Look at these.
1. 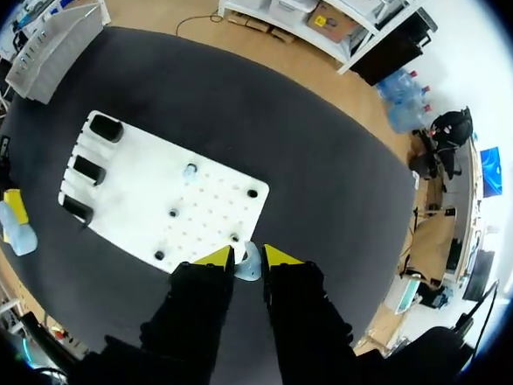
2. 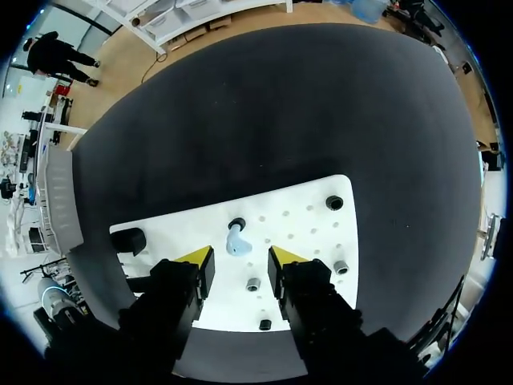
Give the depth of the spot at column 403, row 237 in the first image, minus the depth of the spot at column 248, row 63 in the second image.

180 mm

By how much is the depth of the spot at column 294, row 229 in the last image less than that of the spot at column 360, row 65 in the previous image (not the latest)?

1022 mm

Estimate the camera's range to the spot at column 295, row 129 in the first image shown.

256 mm

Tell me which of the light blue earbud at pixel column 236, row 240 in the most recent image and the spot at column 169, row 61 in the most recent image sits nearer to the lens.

The light blue earbud at pixel column 236, row 240 in the most recent image

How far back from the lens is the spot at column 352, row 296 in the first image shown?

278 mm

